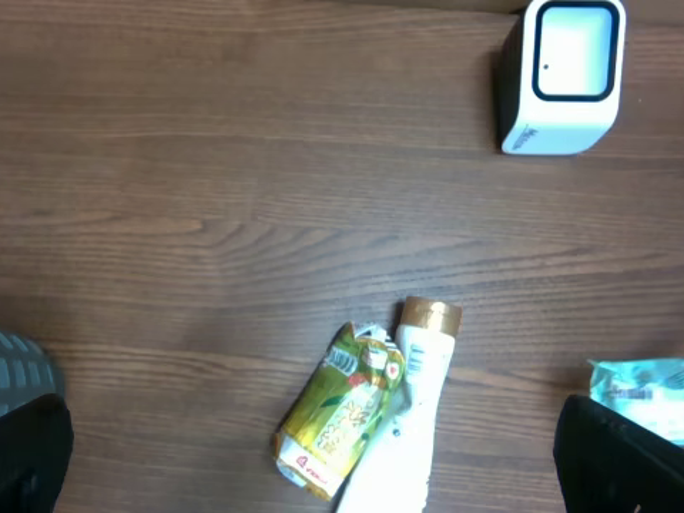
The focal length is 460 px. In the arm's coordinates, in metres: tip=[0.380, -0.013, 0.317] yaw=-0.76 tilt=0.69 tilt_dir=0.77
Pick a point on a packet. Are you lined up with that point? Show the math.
Packet: pixel (337, 413)
Going straight down, the gripper lands at: (292, 381)
Offset right in the picture ≈ 0.035 m
Offset up in the picture ≈ -0.024 m
Picture right, in the arm's axes = (cos(yaw), sin(yaw)) = (cos(-0.76), sin(-0.76)) = (0.725, -0.689)
Picture up, in the arm's axes = (-sin(yaw), cos(yaw)) = (0.689, 0.725)
Move = offset right × picture right + offset up × picture up = 0.035 × (0.725, -0.689) + (-0.024) × (0.689, 0.725) = (0.009, -0.042) m
Target = tip + move = (0.380, -0.013) + (0.009, -0.042) = (0.389, -0.055) m
Distance to move = √(0.009² + (-0.042)²) = 0.043 m
Lined up (within 0.02 m)? 0.043 ≥ 0.02, so no
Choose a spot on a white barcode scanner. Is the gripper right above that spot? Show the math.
White barcode scanner: pixel (562, 56)
Going straight down, the gripper lands at: (292, 381)
Offset right in the picture ≈ 0.231 m
Offset up in the picture ≈ 0.276 m
Picture right, in the arm's axes = (cos(yaw), sin(yaw)) = (cos(-0.76), sin(-0.76)) = (0.725, -0.689)
Picture up, in the arm's axes = (-sin(yaw), cos(yaw)) = (0.689, 0.725)
Move = offset right × picture right + offset up × picture up = 0.231 × (0.725, -0.689) + 0.276 × (0.689, 0.725) = (0.358, 0.041) m
Target = tip + move = (0.380, -0.013) + (0.358, 0.041) = (0.738, 0.028) m
Distance to move = √(0.358² + 0.041²) = 0.360 m
Lined up (within 0.02 m)? 0.360 ≥ 0.02, so no
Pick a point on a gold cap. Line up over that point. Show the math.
Gold cap: pixel (428, 314)
Going straight down, the gripper lands at: (292, 381)
Offset right in the picture ≈ 0.110 m
Offset up in the picture ≈ 0.055 m
Picture right, in the arm's axes = (cos(yaw), sin(yaw)) = (cos(-0.76), sin(-0.76)) = (0.725, -0.689)
Picture up, in the arm's axes = (-sin(yaw), cos(yaw)) = (0.689, 0.725)
Move = offset right × picture right + offset up × picture up = 0.110 × (0.725, -0.689) + 0.055 × (0.689, 0.725) = (0.118, -0.036) m
Target = tip + move = (0.380, -0.013) + (0.118, -0.036) = (0.498, -0.049) m
Distance to move = √(0.118² + (-0.036)²) = 0.123 m
Lined up before the move (within 0.02 m)? 0.123 ≥ 0.02, so no
